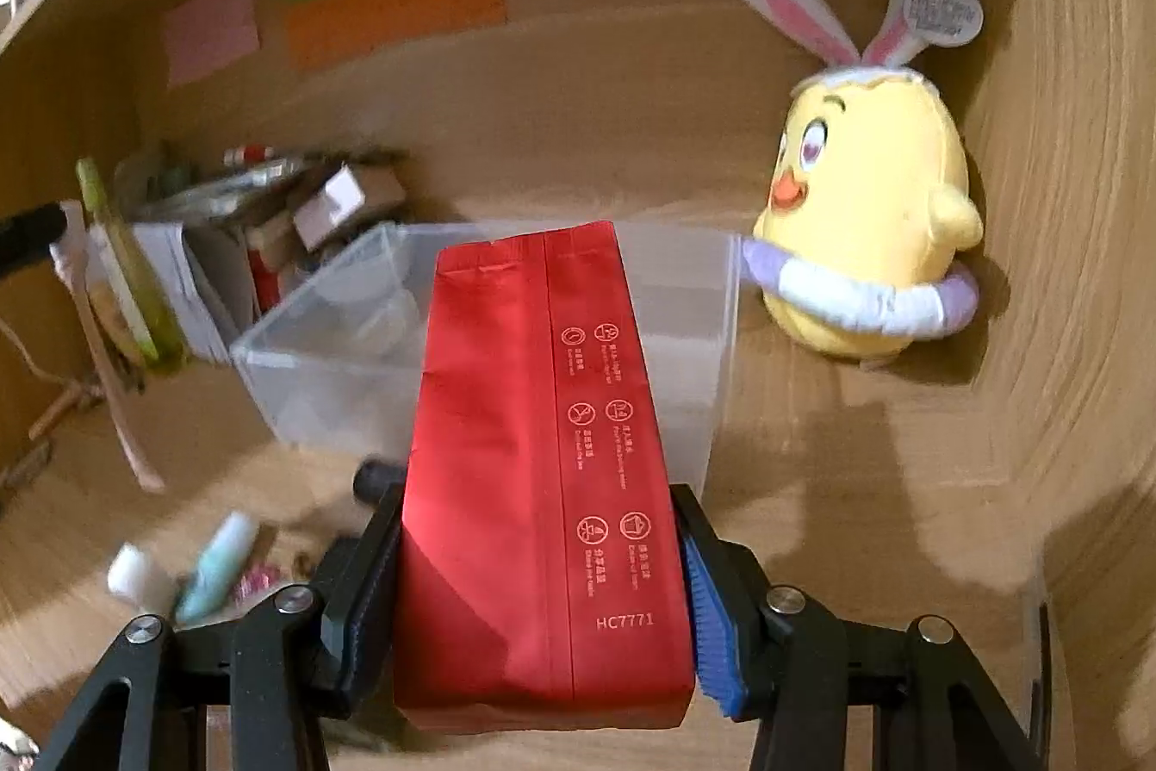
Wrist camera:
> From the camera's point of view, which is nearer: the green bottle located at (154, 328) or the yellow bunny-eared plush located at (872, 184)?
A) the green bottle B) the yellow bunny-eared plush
B
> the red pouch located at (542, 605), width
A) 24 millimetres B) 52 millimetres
B
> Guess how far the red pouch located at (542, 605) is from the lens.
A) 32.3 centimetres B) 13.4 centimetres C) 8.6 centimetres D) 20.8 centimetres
C
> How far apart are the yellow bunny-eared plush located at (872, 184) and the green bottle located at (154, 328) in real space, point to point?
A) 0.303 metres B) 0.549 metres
B
